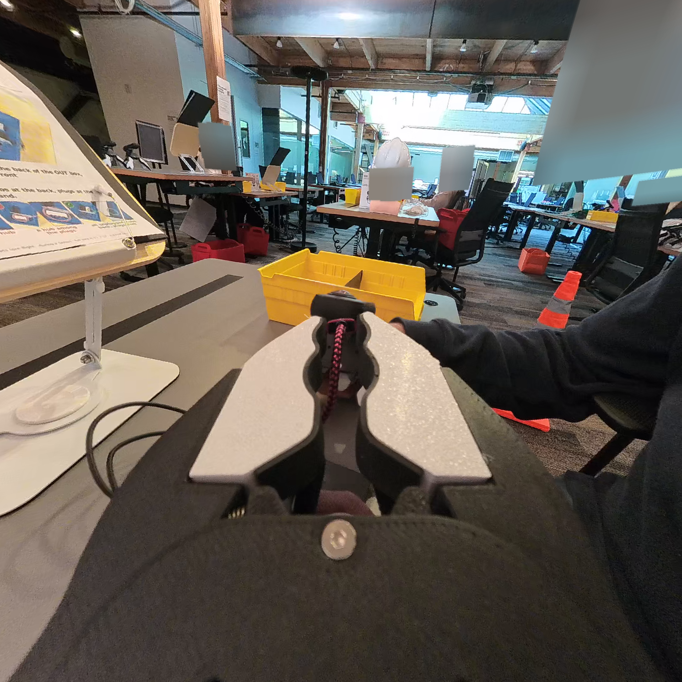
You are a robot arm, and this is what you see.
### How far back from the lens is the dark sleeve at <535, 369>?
Maybe 35.4 cm.

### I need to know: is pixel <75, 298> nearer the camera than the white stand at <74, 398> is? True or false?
False

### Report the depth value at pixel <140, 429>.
Around 31.6 cm.

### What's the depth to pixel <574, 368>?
Around 34.7 cm.

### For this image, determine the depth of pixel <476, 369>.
Estimated at 36.2 cm.

